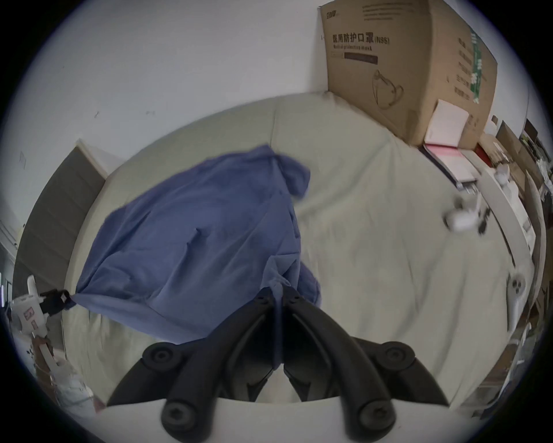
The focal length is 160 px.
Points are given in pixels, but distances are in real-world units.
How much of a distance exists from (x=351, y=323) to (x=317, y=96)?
84.1 centimetres

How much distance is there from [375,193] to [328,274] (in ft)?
0.556

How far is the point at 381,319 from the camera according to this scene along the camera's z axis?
0.150 meters

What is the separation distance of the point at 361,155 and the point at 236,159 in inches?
10.62

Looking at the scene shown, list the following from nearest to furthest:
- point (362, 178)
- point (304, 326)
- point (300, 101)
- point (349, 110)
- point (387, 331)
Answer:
1. point (304, 326)
2. point (387, 331)
3. point (362, 178)
4. point (349, 110)
5. point (300, 101)

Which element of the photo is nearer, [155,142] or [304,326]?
[304,326]

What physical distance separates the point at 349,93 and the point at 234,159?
23.88 inches

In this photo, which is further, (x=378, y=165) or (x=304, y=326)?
(x=378, y=165)

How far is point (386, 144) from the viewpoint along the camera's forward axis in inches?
12.98

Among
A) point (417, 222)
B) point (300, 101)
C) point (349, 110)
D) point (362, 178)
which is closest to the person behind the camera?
point (417, 222)

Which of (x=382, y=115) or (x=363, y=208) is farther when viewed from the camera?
(x=382, y=115)

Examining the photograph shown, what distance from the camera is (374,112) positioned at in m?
0.416

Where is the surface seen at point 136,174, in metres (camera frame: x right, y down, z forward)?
(-0.587, -0.200, 0.504)

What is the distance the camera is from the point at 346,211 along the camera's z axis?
0.240 metres

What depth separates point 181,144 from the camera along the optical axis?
530 mm

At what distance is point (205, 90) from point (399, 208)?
90.6 cm

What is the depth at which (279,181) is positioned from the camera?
262mm

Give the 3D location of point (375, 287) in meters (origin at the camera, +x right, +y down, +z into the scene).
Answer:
(0.126, 0.084, 0.174)

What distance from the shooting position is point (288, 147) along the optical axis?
1.188 ft

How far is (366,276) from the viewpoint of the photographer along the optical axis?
0.184m

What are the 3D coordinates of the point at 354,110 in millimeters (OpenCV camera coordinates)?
(286, -409, 469)

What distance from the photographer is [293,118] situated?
0.464 m

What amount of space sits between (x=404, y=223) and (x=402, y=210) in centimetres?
2.8
